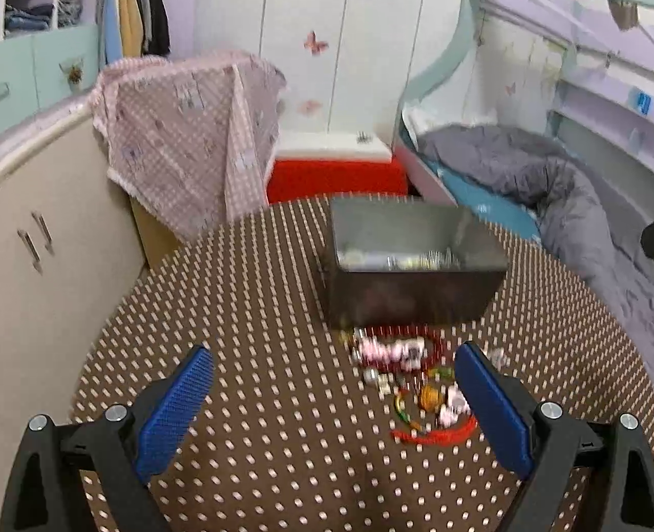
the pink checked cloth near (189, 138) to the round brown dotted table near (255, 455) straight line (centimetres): 91
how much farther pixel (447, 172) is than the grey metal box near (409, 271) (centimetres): 101
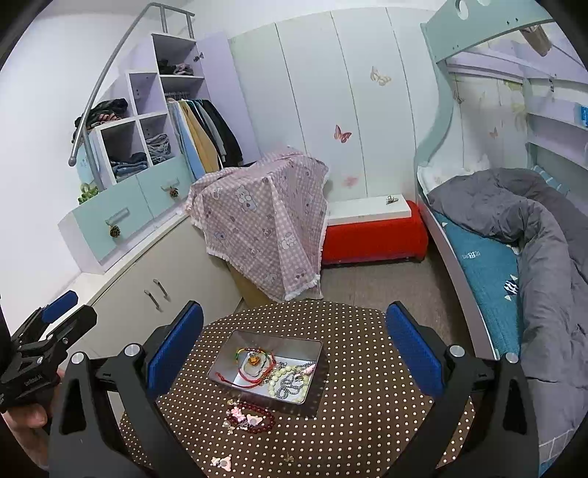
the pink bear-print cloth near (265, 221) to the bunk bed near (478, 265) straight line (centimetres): 95
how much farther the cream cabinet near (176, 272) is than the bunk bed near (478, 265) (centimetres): 26
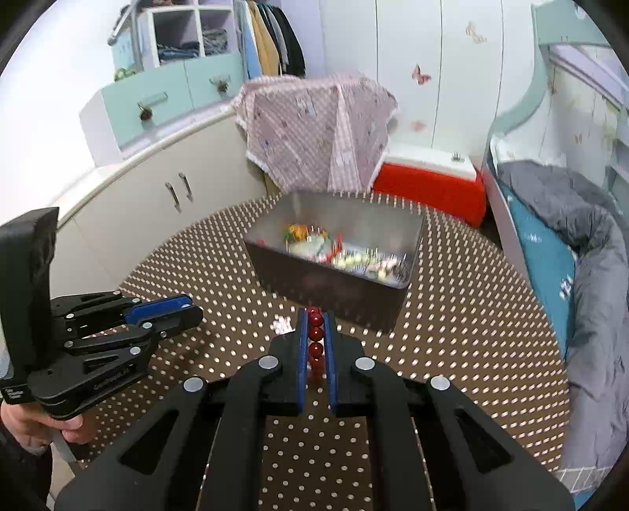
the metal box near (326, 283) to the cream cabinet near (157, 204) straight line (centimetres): 75
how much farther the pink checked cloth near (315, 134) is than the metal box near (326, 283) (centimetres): 70
